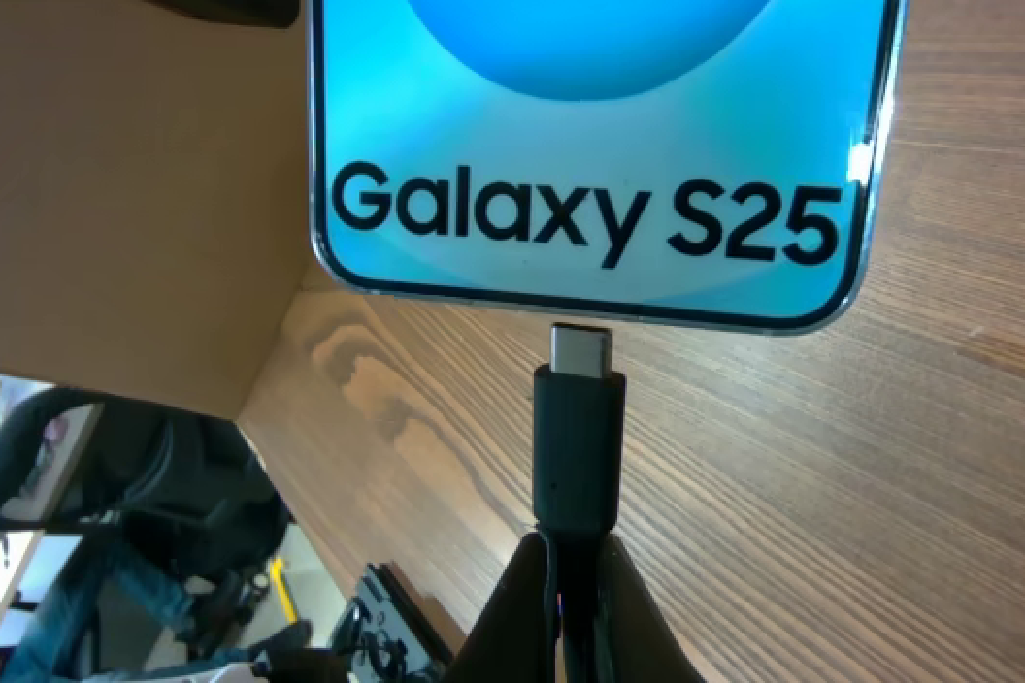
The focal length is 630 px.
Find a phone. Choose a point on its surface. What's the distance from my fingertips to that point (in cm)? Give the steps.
Where the fingertips would meet: at (572, 563), depth ≈ 9.5 cm
Phone: at (600, 148), depth ≈ 7.1 cm
Ahead = object depth - fingertip depth = 7.1 - 9.5 = -2.4 cm
Right of the fingertips ≈ 0.3 cm
Down from the fingertips ≈ -5.6 cm
Distance = sqrt(ahead^2 + right^2 + down^2) = sqrt((-2.4)^2 + 0.3^2 + (-5.6)^2) = 6.1 cm
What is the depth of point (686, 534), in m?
0.391
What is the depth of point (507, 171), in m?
0.073
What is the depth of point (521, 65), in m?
0.071
